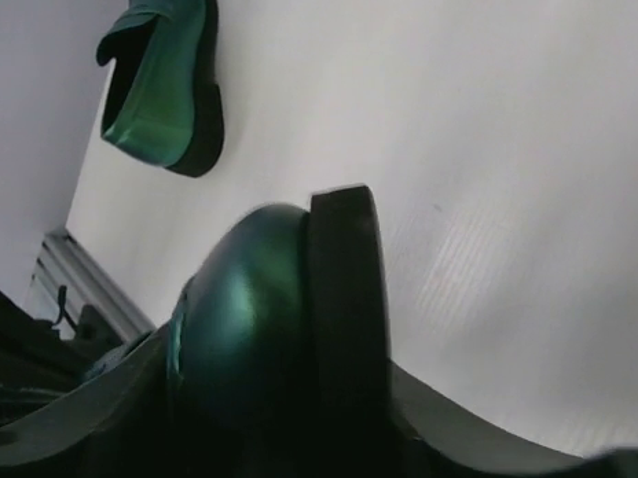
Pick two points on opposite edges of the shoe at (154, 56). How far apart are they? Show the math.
Actual span ≈ 11.8 cm
Edges: (98, 60), (213, 53)
Span in pixels = √((213 - 98)² + (60 - 53)²) = 115 px
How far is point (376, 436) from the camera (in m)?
0.092
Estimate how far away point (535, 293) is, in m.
0.304
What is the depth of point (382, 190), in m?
0.388
